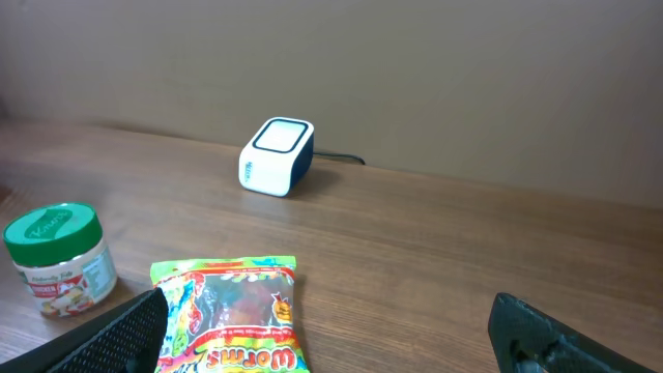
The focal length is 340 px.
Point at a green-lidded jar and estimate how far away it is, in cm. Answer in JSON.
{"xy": [54, 237], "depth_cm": 27.0}
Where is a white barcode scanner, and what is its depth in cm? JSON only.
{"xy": [277, 153], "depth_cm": 50.3}
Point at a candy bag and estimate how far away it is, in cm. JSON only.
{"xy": [229, 294], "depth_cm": 28.7}
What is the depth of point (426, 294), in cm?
34.5
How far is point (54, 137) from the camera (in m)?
0.70
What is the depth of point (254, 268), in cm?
31.9
